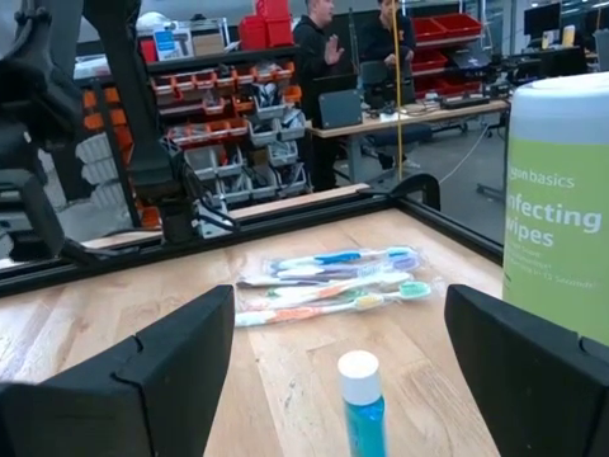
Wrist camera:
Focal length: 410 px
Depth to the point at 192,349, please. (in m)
0.074 m
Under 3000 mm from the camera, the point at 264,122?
yes
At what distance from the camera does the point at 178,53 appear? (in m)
2.059 m
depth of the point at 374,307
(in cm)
44.3 cm
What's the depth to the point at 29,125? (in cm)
33.3 cm
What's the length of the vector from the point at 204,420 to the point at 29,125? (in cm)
34.7 cm
